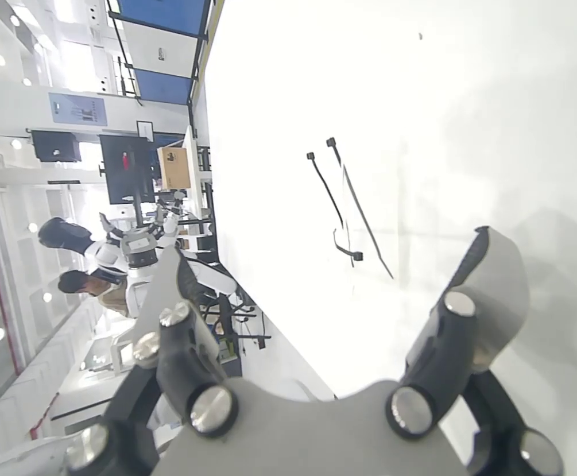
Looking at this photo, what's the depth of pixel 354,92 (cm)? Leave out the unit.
18.9

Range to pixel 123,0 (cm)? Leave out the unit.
302.8

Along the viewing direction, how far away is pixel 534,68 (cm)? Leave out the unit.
8.6

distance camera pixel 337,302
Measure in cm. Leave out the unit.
24.3

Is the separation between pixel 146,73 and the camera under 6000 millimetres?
yes

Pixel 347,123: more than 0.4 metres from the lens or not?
no

